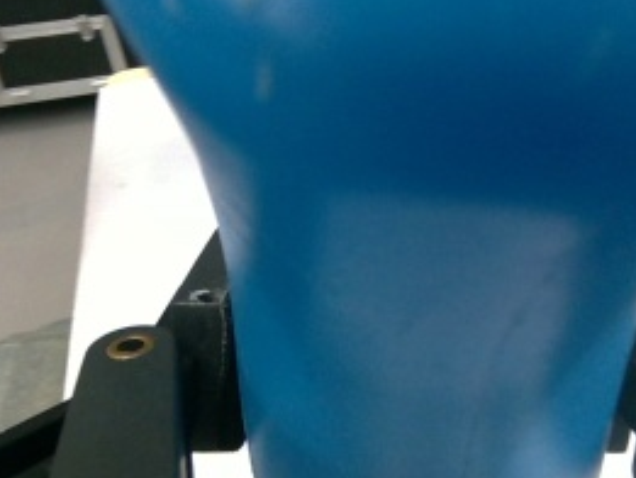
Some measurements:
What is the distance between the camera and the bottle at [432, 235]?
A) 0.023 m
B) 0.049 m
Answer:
B)
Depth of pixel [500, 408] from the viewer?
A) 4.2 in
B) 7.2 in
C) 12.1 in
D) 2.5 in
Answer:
D)
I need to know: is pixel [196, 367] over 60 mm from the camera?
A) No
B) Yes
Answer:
B)
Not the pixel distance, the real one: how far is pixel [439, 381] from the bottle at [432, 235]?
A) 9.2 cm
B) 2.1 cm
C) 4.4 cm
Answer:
B)
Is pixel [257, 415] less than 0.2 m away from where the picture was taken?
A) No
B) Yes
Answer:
B)
